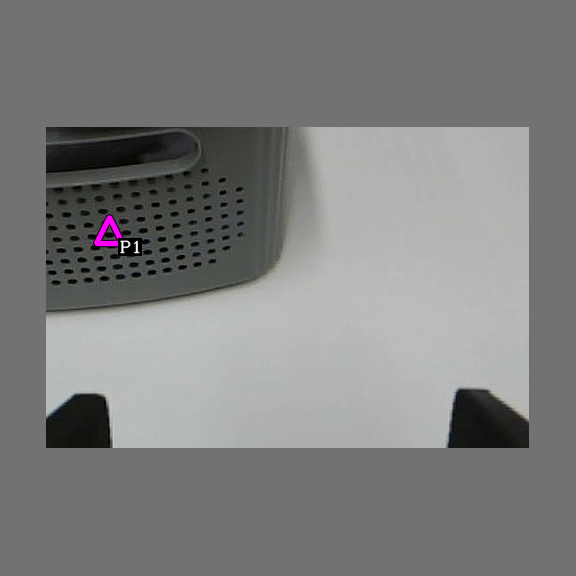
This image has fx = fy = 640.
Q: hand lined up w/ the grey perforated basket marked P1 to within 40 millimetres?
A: no
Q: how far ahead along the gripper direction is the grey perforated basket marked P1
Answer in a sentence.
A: The along-axis distance from the fingertips to the grey perforated basket marked P1 works out to 273 millimetres.
